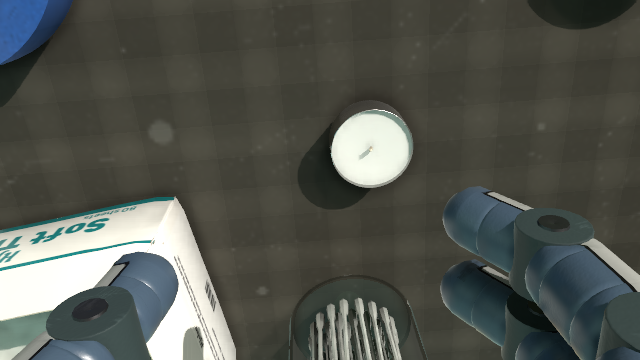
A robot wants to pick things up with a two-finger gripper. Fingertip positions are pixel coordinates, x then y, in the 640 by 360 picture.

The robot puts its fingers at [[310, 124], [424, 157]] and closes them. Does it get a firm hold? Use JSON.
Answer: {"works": true}

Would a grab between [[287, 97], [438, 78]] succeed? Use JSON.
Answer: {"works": false, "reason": "slips"}

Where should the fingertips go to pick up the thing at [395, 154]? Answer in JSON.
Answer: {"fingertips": [[309, 163], [429, 117]]}

